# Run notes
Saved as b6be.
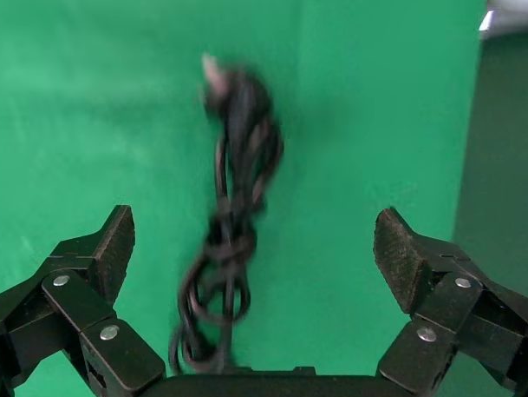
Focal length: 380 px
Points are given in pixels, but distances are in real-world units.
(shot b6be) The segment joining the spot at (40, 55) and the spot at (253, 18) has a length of 0.14 m.
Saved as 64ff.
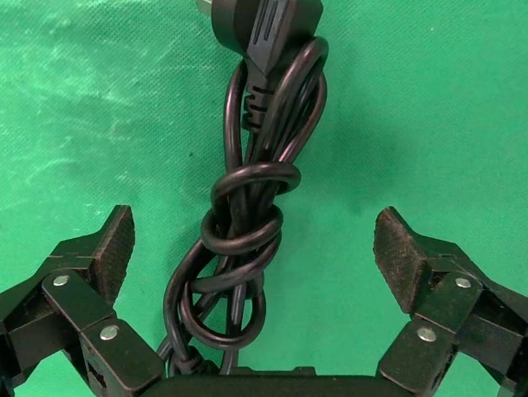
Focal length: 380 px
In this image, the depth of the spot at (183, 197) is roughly 0.19 m.
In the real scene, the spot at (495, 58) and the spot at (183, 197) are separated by 0.16 m, point to point.
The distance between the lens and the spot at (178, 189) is 0.19 m.
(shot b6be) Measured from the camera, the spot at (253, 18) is 0.23 m away.
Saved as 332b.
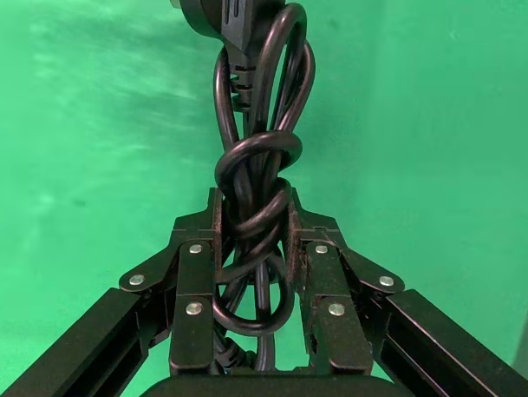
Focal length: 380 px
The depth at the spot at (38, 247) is 0.23 m.
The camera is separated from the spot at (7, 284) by 0.24 m.
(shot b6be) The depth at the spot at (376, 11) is 0.24 m.
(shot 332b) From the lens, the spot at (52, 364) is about 0.08 m away.
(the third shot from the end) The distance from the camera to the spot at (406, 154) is 0.26 m.
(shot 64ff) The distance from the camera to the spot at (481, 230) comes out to 0.21 m.
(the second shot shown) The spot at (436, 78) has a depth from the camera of 0.18 m.
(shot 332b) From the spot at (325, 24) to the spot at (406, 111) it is 0.07 m.
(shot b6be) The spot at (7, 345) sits 0.09 m from the camera.
